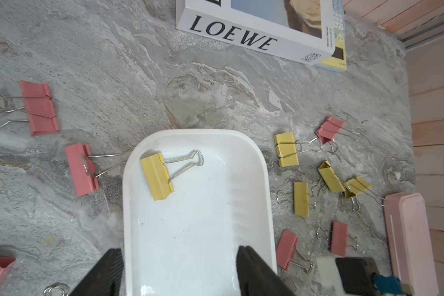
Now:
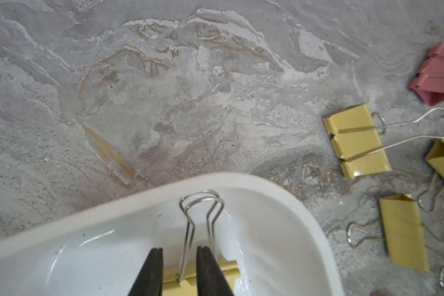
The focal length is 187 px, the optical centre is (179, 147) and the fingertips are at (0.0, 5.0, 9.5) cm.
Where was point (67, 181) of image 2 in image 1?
[152, 129]
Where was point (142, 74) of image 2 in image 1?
[195, 88]
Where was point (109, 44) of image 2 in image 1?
[183, 70]
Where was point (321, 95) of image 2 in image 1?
[274, 124]
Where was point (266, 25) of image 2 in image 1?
[255, 83]
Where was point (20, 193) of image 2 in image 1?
[129, 128]
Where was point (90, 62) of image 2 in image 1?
[173, 75]
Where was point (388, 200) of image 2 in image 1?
[297, 183]
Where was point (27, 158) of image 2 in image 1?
[135, 112]
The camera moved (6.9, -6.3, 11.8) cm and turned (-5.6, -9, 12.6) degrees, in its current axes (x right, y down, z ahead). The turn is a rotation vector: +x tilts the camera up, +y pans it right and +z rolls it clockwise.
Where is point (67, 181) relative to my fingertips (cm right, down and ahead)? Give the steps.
In image 1: (152, 129)
Lens distortion: small
With the camera's turn undone = (152, 129) rotated by (5.6, 9, -12.6) degrees = (176, 114)
Parallax in x = 176 − 67 = 109 px
Pixels from centre = 176 − 179 = -3 px
Depth = (focal length × move right − pixels from centre × move ahead) / parallax = (187 × 6.9 − (-3) × 11.8) / 109 = (1290.3 − (-35.4)) / 109 = 1325.7 / 109 = 12.2 cm
Right of the camera ≈ -7.3 cm
Down from the camera ≈ 2.0 cm
Offset = (right, down, depth) − fingertips = (-7.3, 2.0, 12.2) − (0.0, 5.0, 9.5) = (-7.3, -3.0, 2.7) cm
Between the fingers? no
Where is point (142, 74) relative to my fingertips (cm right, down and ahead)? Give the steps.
In image 1: (195, 88)
Lens distortion: small
With the camera's turn undone = (195, 88) rotated by (5.6, 9, -12.6) degrees = (210, 60)
Parallax in x = 210 − 142 = 68 px
Pixels from centre = 210 − 179 = 31 px
Depth = (focal length × move right − pixels from centre × move ahead) / parallax = (187 × 6.9 − 31 × 11.8) / 68 = (1290.3 − 365.8) / 68 = 924.5 / 68 = 13.6 cm
Right of the camera ≈ -2.7 cm
Down from the camera ≈ -5.0 cm
Offset = (right, down, depth) − fingertips = (-2.7, -5.0, 13.6) − (0.0, 5.0, 9.5) = (-2.7, -10.0, 4.1) cm
Between the fingers? no
